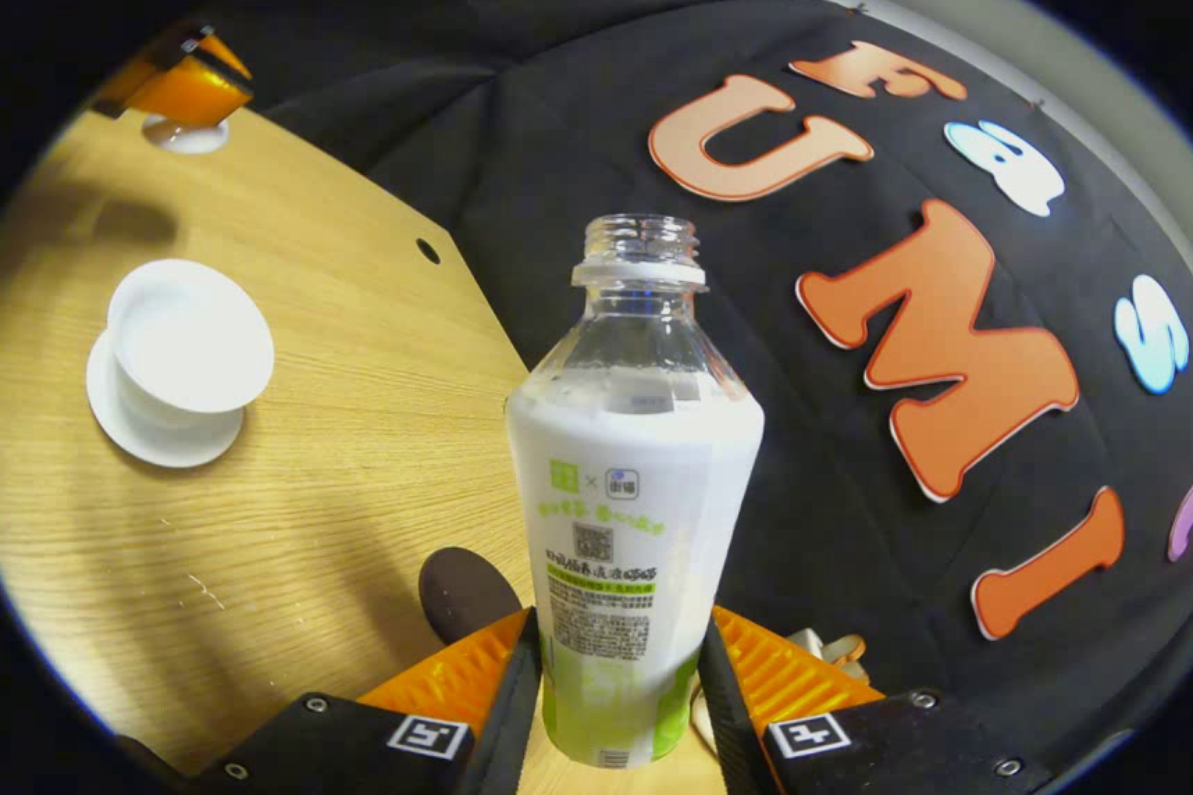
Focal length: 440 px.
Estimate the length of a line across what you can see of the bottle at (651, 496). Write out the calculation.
Physical span ≈ 5.0 cm
Endpoints: (513, 460), (735, 518)
Span in the image = √((735 - 513)² + (518 - 460)²) = 229 px
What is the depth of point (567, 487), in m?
0.08
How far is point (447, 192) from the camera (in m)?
0.58
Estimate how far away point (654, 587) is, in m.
0.09
